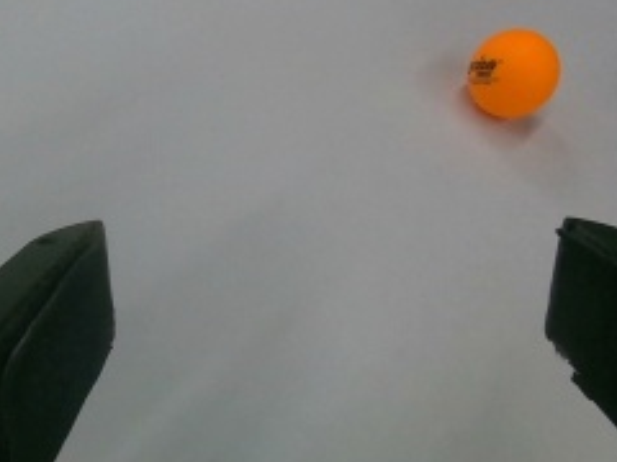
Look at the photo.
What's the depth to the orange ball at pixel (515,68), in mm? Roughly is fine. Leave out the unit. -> 241
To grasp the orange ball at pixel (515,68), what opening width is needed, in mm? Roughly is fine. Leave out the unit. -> 38
